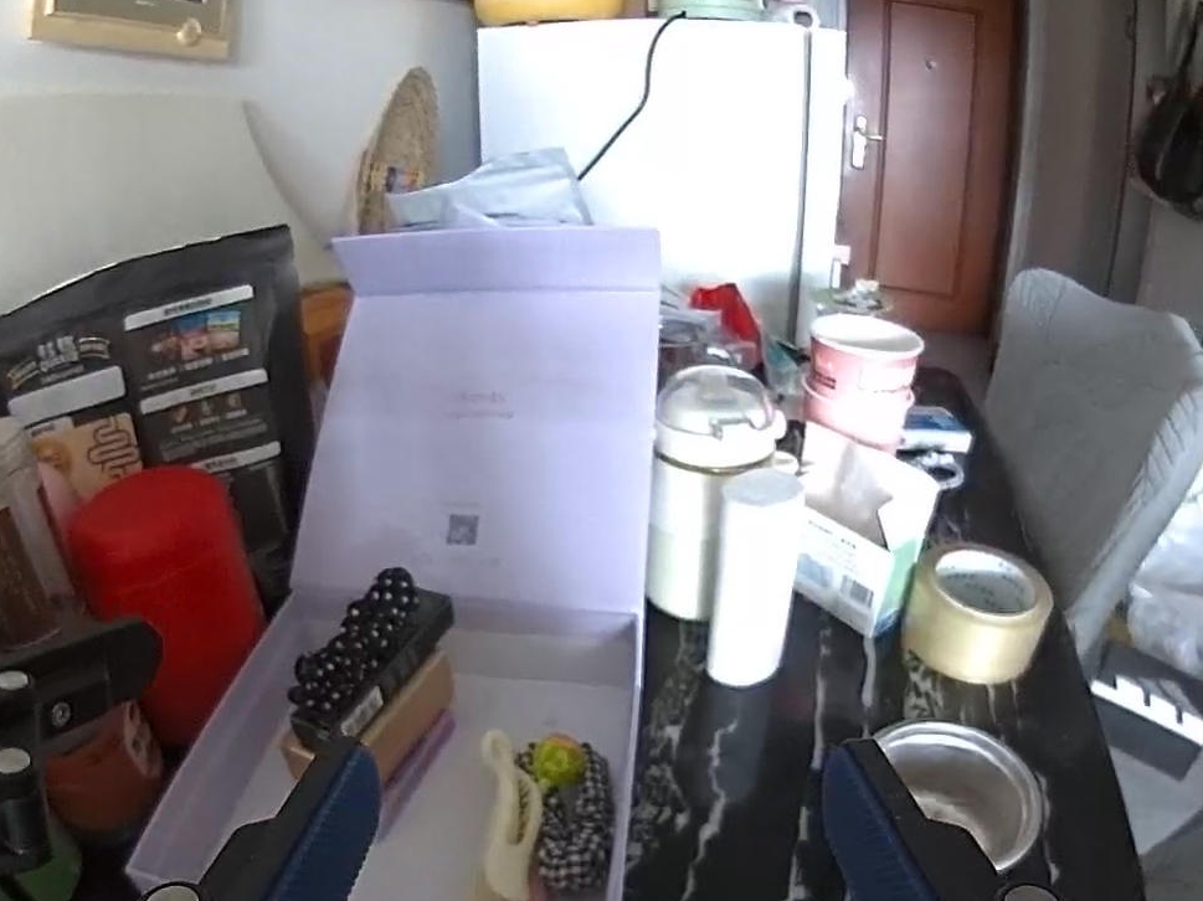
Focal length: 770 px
Input: Is the white cylinder at <759, 504>'s width bigger than 2 cm? Yes or no?
Output: yes
Input: Pick the nearer of the white cylinder at <759, 504> and the white box at <869, 509>.
Output: white cylinder
